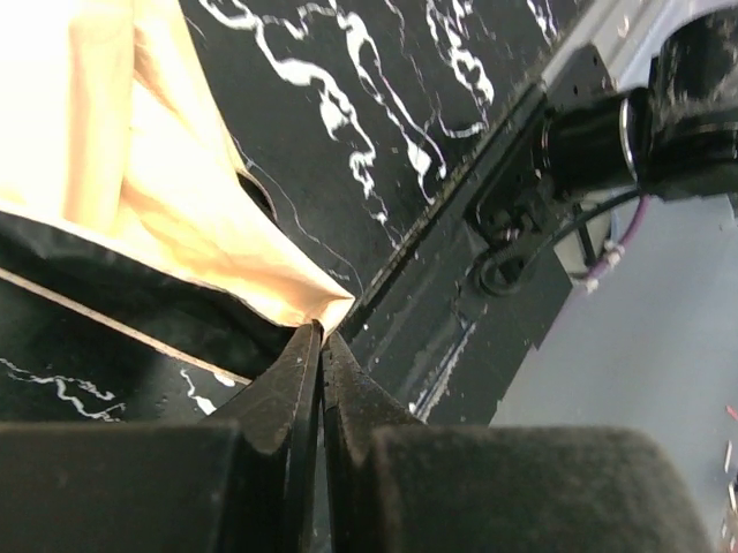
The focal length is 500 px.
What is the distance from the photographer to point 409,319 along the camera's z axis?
0.288 metres

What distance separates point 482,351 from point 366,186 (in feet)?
0.433

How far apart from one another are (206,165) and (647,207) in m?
0.406

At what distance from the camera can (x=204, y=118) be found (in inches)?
8.12

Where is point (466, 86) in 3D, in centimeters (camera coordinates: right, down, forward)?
(6.0, -11.9, 31.9)

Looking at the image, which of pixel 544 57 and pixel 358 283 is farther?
pixel 544 57

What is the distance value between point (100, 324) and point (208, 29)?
0.136 metres

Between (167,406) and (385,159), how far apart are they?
168 millimetres

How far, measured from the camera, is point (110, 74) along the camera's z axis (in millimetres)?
183

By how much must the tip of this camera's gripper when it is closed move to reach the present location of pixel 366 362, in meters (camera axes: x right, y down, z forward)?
(0.013, 0.027, 0.121)

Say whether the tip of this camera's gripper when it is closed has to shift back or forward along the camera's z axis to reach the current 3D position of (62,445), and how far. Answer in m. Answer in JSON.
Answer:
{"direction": "back", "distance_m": 0.117}

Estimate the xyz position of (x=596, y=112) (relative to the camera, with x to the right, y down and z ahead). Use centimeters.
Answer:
(14.0, -10.2, 32.1)

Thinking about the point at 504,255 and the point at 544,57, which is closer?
the point at 504,255

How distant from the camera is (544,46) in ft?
1.216

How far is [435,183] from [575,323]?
6.72 inches

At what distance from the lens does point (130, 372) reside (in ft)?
0.633

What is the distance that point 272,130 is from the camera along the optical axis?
23.5 centimetres

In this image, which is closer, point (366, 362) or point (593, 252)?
point (366, 362)

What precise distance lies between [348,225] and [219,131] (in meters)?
0.082

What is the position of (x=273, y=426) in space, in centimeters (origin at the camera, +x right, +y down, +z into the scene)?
(-1.5, 2.4, 7.7)

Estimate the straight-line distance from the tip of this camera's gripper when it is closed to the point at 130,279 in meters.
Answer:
0.075

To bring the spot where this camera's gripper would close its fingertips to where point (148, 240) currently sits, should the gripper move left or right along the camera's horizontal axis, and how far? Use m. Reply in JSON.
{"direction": "left", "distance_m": 0.072}

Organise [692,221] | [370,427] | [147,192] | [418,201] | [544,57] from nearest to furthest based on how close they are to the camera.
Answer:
[370,427] < [147,192] < [418,201] < [544,57] < [692,221]

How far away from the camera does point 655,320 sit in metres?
0.465

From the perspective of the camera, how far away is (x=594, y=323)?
0.402m

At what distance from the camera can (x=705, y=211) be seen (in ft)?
1.758

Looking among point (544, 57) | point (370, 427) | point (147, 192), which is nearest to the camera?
point (370, 427)
